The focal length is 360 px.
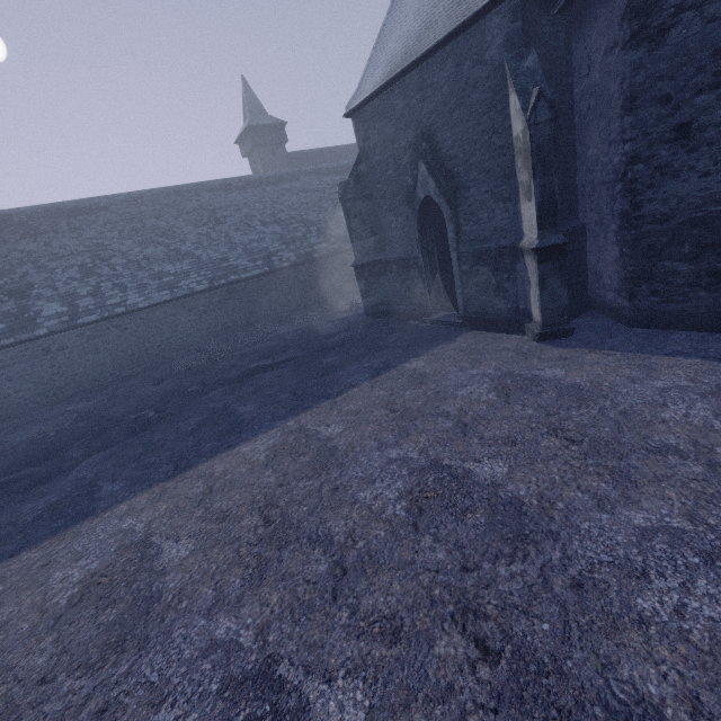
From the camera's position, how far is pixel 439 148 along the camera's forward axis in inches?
414

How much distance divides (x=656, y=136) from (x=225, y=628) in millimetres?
10676

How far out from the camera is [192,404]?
1106 centimetres

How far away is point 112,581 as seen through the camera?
499cm

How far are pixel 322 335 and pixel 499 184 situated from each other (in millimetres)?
8689

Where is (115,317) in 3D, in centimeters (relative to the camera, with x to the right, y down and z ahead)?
(-1134, -201, 1669)

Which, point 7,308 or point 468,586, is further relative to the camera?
point 7,308

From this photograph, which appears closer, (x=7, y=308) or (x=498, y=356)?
(x=498, y=356)

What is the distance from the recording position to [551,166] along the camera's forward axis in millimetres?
7723

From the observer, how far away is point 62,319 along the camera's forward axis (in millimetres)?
15992

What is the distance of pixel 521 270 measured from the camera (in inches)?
376

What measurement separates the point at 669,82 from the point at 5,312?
75.9 ft

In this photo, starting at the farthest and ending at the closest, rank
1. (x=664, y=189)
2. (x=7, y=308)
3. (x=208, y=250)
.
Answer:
(x=208, y=250) > (x=7, y=308) > (x=664, y=189)

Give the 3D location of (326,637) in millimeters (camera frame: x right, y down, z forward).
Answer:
(-342, 2754, 3590)

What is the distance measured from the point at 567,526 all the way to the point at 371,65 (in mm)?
14275

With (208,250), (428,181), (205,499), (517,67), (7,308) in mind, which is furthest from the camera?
(208,250)

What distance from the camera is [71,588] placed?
199 inches

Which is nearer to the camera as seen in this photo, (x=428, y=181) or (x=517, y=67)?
(x=517, y=67)

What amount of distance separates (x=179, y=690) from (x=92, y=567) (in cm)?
294

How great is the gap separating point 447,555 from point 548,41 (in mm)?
11000

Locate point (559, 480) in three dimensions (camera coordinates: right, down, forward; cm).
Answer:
(262, 158, 475)

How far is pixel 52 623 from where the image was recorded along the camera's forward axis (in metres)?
4.57

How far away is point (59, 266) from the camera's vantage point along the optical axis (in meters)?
17.5
